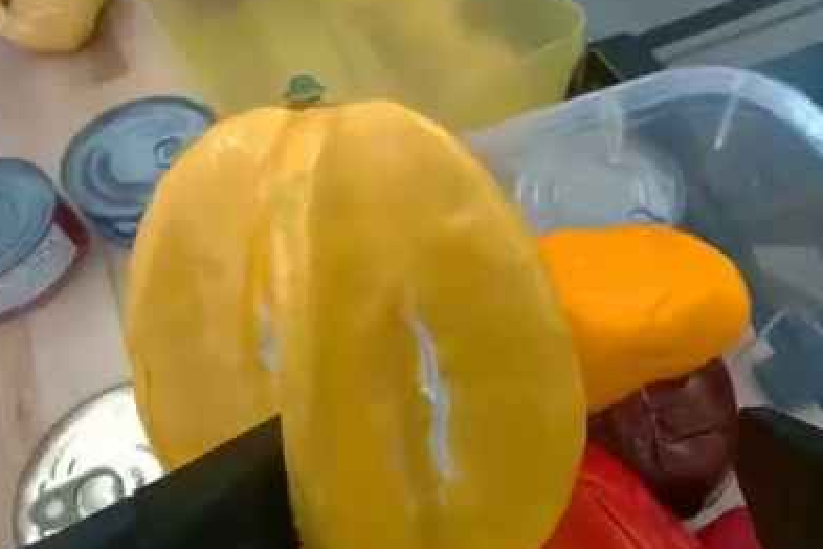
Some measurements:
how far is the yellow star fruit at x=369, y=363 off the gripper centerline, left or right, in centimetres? 2.5 centimeters left
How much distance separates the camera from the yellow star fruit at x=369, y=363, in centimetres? 9.3 centimeters
